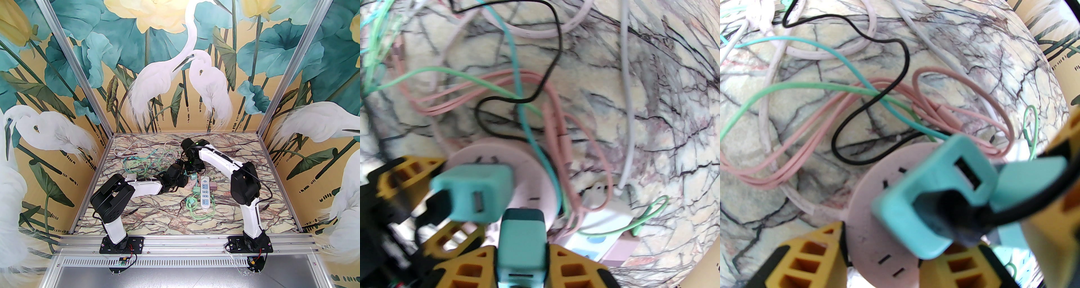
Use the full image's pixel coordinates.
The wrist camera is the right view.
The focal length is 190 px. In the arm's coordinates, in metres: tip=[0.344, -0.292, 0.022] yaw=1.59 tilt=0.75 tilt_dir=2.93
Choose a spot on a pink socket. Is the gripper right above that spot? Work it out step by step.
Pink socket: at (866, 202)
Going straight down, the gripper lands at: (873, 225)
Gap right in the image ≈ -0.005 m
Gap up in the image ≈ 0.013 m
Image right, in the arm's axes = (cos(yaw), sin(yaw)) = (cos(1.59), sin(1.59)) = (-0.019, 1.000)
Image up, in the arm's axes = (-sin(yaw), cos(yaw)) = (-1.000, -0.019)
Move = gap right · image right + gap up · image up = -0.005 · (-0.019, 1.000) + 0.013 · (-1.000, -0.019) = (-0.013, -0.005) m
Goal = tip + move = (0.344, -0.292) + (-0.013, -0.005) = (0.331, -0.297) m
Length of the move = √((-0.013)² + (-0.005)²) = 0.014 m
Lined up (within 0.02 m)? 0.014 < 0.02, so yes
